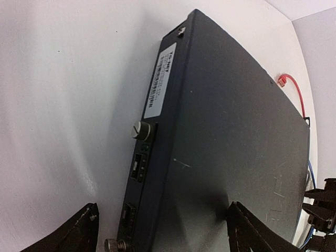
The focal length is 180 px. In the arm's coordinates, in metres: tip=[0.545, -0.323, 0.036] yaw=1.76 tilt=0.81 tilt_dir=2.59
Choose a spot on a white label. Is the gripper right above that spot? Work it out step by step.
White label: at (167, 78)
Where the gripper would land: (162, 215)
Offset right in the image ≈ 0.000 m
Offset up in the image ≈ 0.077 m
Image right, in the arm's axes = (cos(yaw), sin(yaw)) = (cos(1.76), sin(1.76)) = (-0.188, 0.982)
Image up, in the arm's axes = (-sin(yaw), cos(yaw)) = (-0.982, -0.188)
Move = offset right × image right + offset up × image up = 0.000 × (-0.188, 0.982) + 0.077 × (-0.982, -0.188) = (-0.076, -0.014) m
Target = tip + move = (0.545, -0.323) + (-0.076, -0.014) = (0.469, -0.337) m
Distance to move = √((-0.076)² + (-0.014)²) = 0.077 m
Lined up (within 0.02 m)? 0.077 ≥ 0.02, so no
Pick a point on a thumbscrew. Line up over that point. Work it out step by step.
Thumbscrew: at (141, 129)
Where the gripper would land: (162, 215)
Offset right in the image ≈ -0.015 m
Offset up in the image ≈ 0.049 m
Image right, in the arm's axes = (cos(yaw), sin(yaw)) = (cos(1.76), sin(1.76)) = (-0.188, 0.982)
Image up, in the arm's axes = (-sin(yaw), cos(yaw)) = (-0.982, -0.188)
Move = offset right × image right + offset up × image up = -0.015 × (-0.188, 0.982) + 0.049 × (-0.982, -0.188) = (-0.045, -0.024) m
Target = tip + move = (0.545, -0.323) + (-0.045, -0.024) = (0.500, -0.347) m
Distance to move = √((-0.045)² + (-0.024)²) = 0.051 m
Lined up before the move (within 0.02 m)? 0.051 ≥ 0.02, so no
